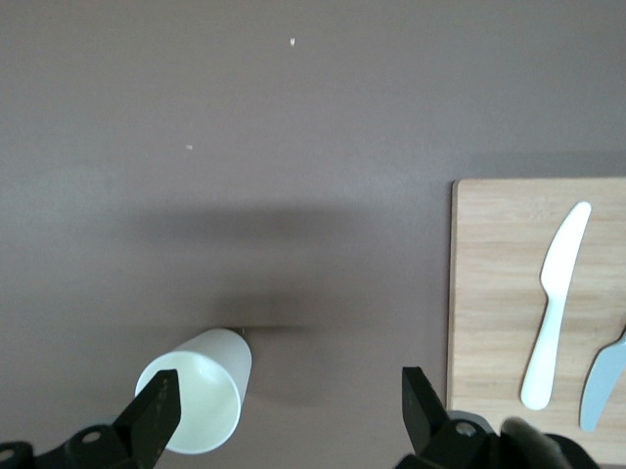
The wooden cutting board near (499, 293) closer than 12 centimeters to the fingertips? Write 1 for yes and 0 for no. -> 0
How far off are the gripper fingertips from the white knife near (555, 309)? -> 25.0 centimeters, roughly.
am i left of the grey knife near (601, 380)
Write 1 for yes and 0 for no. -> 1
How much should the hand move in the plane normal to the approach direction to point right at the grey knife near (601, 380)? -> Move the gripper 24.7 centimeters right and 7.5 centimeters down.
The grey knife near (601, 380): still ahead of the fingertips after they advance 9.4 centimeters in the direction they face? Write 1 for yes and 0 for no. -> 1
